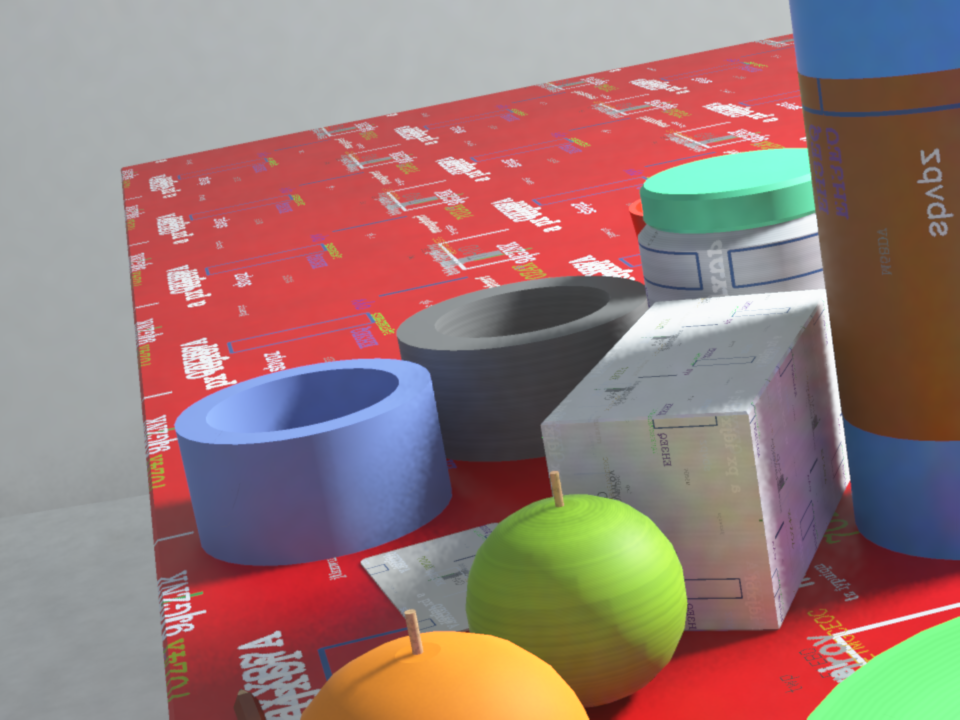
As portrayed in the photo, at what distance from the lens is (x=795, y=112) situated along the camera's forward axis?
4.789ft

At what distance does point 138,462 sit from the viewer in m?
3.378

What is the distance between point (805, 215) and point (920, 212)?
0.122m

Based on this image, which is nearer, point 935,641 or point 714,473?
point 935,641

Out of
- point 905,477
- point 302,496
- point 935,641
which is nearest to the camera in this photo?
point 935,641

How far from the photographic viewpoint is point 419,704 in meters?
0.415

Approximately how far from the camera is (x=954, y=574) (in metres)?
0.590

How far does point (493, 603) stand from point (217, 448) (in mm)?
200

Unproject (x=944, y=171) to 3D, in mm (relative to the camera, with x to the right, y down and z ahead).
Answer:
(138, -56, 564)

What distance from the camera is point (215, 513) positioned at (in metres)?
0.709

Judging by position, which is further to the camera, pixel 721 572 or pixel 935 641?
pixel 721 572

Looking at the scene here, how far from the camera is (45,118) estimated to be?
10.547 feet

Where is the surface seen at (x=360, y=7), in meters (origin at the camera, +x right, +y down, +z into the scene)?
(-0.199, -0.586, 3.154)

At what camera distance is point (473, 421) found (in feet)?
2.531

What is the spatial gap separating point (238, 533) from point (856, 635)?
0.247m

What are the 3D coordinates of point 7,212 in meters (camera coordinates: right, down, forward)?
(-0.812, -0.254, 3.260)

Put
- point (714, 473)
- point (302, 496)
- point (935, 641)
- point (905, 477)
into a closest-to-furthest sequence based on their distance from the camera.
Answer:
1. point (935, 641)
2. point (714, 473)
3. point (905, 477)
4. point (302, 496)

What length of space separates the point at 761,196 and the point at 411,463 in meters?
0.162

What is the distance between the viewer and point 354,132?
5.822ft

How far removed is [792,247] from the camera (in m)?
0.686

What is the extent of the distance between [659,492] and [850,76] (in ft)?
0.451

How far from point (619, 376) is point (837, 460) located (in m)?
0.101

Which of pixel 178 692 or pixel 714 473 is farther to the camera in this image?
pixel 178 692
